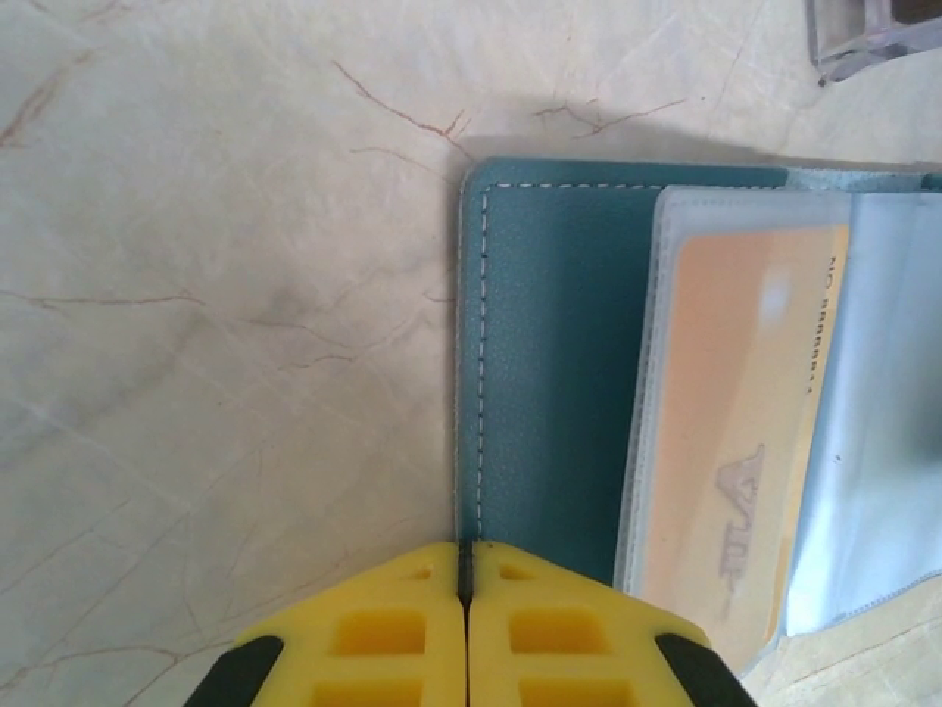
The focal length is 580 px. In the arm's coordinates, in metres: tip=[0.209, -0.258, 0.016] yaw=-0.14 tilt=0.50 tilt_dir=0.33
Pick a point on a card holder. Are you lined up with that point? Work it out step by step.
Card holder: pixel (545, 368)
Where the gripper would land: (460, 565)
Error right in the picture: about 0.013 m
Error up in the picture: about 0.033 m
Picture right, in the arm's axes = (cos(yaw), sin(yaw)) = (cos(-0.14), sin(-0.14)) = (0.990, -0.140)
Picture up, in the arm's axes = (-sin(yaw), cos(yaw)) = (0.140, 0.990)
Move = error right * picture right + error up * picture up = 0.013 * (0.990, -0.140) + 0.033 * (0.140, 0.990) = (0.017, 0.031) m
Target = tip + move = (0.209, -0.258) + (0.017, 0.031) = (0.226, -0.227) m
Length of the move = sqrt(0.017^2 + 0.031^2) = 0.035 m
Lined up (within 0.02 m)? 0.035 >= 0.02, so no
